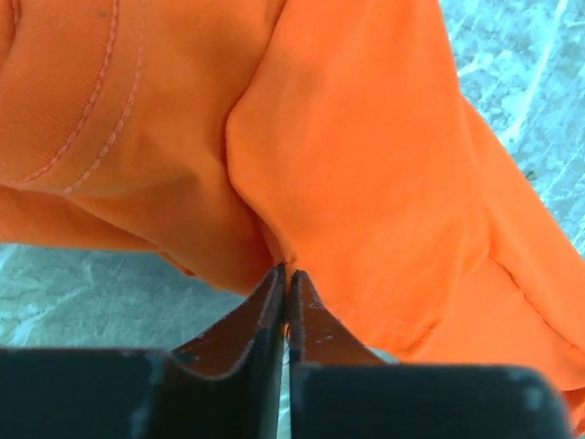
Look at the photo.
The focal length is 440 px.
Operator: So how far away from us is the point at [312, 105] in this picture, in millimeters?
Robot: ~177 mm
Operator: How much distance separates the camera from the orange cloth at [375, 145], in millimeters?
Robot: ~195 mm
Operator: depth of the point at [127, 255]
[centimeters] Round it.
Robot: ~18 cm
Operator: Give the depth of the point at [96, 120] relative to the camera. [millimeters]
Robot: ~142 mm
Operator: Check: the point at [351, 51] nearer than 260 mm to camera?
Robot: yes
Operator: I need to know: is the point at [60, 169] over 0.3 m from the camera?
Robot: no
